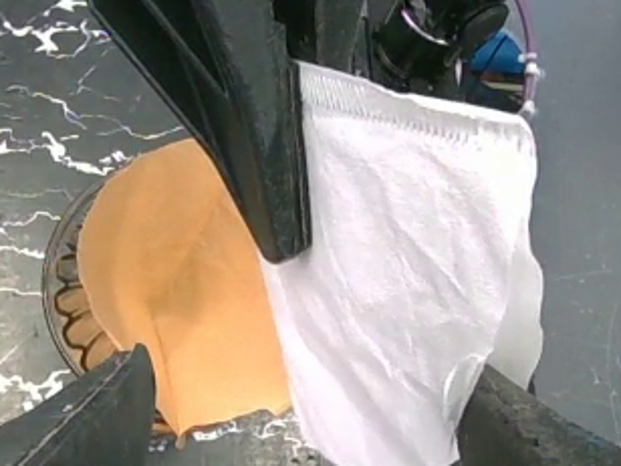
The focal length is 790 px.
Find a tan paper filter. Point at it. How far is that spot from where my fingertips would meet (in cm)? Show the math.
Where the fingertips would meet: at (300, 378), depth ≈ 14.9 cm
Tan paper filter: at (170, 273), depth ≈ 35.0 cm
Forward = object depth − fingertip depth = 35.0 − 14.9 = 20.1 cm
Right of the fingertips ≈ -6.0 cm
Down from the fingertips ≈ -2.1 cm
Total distance = √(forward² + right² + down²) = √(20.1² + (-6.0)² + (-2.1)²) = 21.1 cm
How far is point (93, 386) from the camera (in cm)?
12.5
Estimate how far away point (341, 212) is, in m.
0.16
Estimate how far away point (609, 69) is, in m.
0.67
